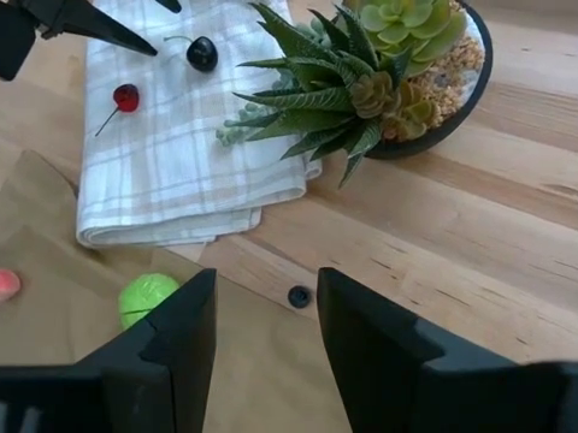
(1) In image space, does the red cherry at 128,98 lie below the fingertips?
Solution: No.
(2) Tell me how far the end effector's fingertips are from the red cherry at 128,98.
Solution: I'd put it at 27.7 cm.
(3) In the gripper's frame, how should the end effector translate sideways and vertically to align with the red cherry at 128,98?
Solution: You'd move 10.1 cm left and 3.4 cm up.
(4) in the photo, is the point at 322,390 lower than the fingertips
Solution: Yes.
